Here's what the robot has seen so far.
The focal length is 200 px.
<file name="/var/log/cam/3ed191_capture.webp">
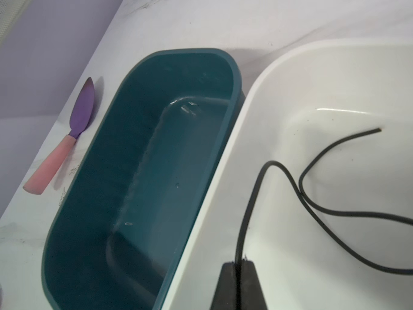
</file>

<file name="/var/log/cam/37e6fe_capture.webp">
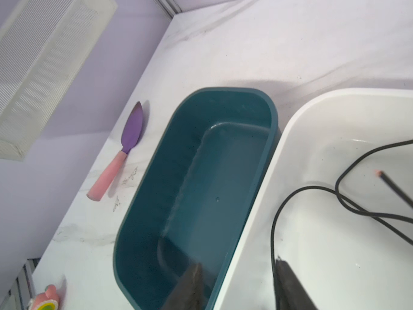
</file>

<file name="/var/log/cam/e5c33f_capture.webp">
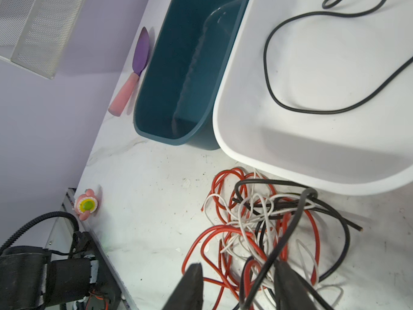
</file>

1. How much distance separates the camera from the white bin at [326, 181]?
0.109 metres.
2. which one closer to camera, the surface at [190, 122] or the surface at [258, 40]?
The surface at [258, 40].
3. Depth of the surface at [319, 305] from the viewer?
0.137 metres.
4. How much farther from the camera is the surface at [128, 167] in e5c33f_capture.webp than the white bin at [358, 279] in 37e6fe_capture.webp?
0.270 metres.
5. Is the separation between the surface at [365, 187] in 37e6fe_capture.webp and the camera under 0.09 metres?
No.
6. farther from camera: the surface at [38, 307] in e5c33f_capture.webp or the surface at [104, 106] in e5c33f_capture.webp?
The surface at [104, 106] in e5c33f_capture.webp.
